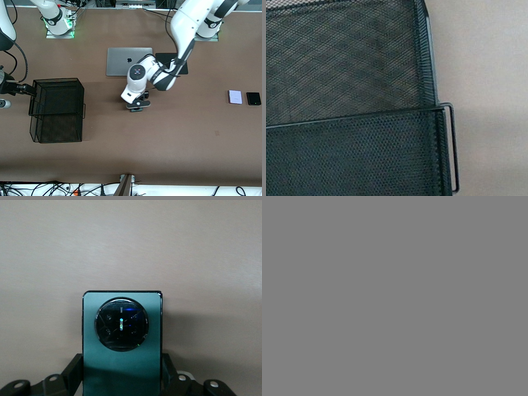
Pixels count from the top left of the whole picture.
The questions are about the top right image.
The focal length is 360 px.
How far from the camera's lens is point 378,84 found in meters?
0.473

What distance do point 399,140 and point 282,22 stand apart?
0.217 m

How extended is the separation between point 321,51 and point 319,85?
0.044 meters

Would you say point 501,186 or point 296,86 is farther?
point 501,186

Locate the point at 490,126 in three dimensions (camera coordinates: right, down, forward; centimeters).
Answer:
(12.2, 3.8, 48.9)

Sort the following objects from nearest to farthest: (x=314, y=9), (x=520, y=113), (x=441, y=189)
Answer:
(x=441, y=189), (x=314, y=9), (x=520, y=113)

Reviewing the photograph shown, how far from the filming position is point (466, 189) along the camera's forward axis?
1.617ft

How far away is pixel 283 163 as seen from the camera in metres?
0.467

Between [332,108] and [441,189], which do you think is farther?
[332,108]

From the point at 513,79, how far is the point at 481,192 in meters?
0.156

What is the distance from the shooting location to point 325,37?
0.463 metres

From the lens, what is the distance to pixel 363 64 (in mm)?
470

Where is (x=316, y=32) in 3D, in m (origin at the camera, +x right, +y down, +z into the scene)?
(-0.104, -0.084, 0.462)

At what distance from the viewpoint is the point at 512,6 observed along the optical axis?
480 millimetres

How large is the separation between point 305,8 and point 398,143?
0.700ft

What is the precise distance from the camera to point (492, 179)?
49.4 centimetres

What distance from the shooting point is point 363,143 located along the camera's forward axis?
0.474m

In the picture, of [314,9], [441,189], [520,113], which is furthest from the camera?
[520,113]

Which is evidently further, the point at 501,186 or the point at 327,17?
the point at 501,186

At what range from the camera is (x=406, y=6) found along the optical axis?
469 millimetres

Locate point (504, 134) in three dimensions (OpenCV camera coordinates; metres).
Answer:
(0.141, 0.050, 0.492)

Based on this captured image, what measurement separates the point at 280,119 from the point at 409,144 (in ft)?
0.579

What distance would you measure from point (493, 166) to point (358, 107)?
0.197m
